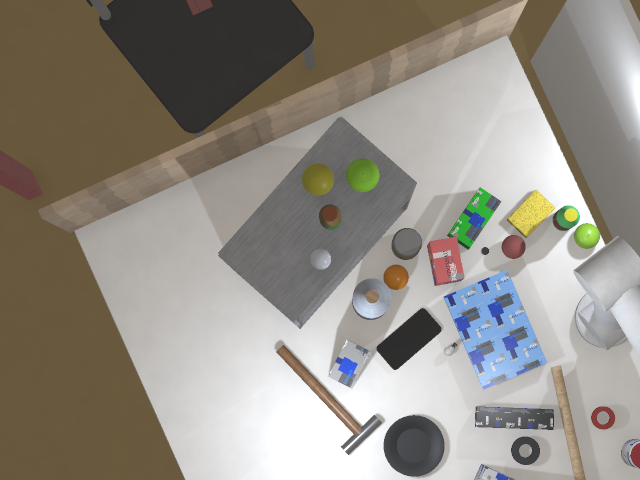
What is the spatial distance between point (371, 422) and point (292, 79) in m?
1.374

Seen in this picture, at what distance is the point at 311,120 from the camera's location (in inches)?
178.20

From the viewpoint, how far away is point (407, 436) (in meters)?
4.520

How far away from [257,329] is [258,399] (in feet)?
0.544

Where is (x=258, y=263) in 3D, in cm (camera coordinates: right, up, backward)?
(-12.7, -4.8, -393.8)

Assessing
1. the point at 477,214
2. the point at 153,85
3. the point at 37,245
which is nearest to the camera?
the point at 477,214

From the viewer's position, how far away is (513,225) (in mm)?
4540

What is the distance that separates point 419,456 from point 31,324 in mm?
1464

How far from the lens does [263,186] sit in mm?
4570

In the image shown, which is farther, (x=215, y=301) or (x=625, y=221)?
(x=625, y=221)

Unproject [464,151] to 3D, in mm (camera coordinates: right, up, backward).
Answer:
(345, 211, -4569)

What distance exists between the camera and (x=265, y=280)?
3935 mm

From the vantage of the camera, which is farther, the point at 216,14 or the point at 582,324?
the point at 216,14

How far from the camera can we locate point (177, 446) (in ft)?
14.861

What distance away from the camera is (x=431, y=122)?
4.575 m

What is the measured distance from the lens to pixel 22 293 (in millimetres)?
5494

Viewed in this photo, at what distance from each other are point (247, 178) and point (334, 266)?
69.7 cm
